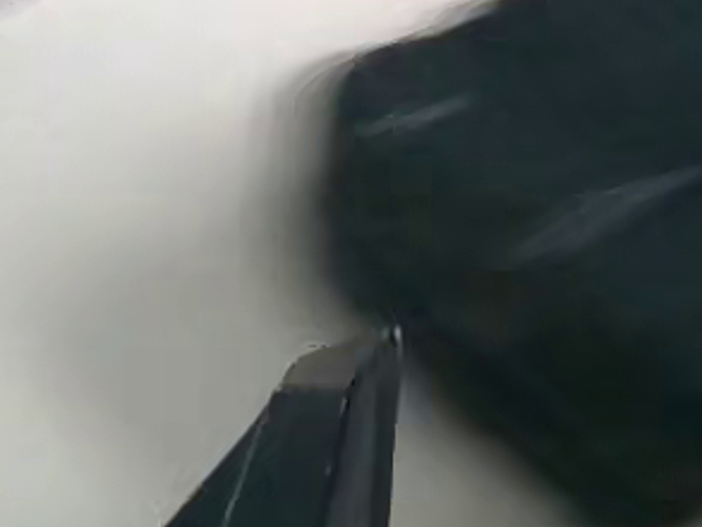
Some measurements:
In this image, the depth of the point at [341, 92] is roughly 21 centimetres.
The point at [305, 518] appears at a camera distance of 7 centimetres.
The scene depth at the point at [279, 444] is 7 centimetres.
Between the point at [566, 516] and the point at [315, 396], the one that comes first in depth is the point at [315, 396].
Measured point to point, the point at [305, 518] and the point at [477, 451] are 15 centimetres apart.
